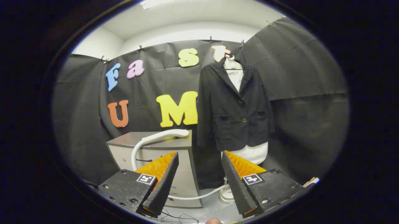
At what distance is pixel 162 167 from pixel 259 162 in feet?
2.27

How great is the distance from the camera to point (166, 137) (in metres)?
0.55

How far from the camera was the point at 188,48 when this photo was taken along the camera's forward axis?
2.531ft

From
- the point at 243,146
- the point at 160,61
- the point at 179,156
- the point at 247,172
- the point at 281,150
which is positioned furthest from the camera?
the point at 160,61

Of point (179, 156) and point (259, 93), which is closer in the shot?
point (179, 156)

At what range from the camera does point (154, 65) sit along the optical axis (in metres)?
0.76

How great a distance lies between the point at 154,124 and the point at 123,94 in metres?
0.49

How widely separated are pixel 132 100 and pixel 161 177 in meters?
0.95

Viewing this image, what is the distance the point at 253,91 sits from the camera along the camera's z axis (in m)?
0.55

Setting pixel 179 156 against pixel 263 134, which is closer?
pixel 179 156

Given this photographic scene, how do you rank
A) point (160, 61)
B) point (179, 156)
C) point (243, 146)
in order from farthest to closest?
1. point (160, 61)
2. point (243, 146)
3. point (179, 156)

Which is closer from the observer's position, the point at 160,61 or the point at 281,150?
the point at 281,150

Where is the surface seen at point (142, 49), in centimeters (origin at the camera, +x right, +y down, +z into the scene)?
(-64.9, -79.5, 69.6)

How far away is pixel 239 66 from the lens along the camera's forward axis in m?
0.57

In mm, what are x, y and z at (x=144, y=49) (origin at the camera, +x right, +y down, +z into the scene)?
(-614, -784, 701)

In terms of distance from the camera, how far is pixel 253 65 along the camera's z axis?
0.73 meters

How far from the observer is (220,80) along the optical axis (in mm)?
546

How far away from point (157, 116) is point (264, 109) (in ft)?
2.73

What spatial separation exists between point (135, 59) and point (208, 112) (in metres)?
0.98

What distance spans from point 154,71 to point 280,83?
1.03 meters

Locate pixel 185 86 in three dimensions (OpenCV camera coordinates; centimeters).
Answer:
(-14.1, -26.7, 81.1)

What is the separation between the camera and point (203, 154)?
27.36 inches

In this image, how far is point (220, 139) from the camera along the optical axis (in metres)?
0.55
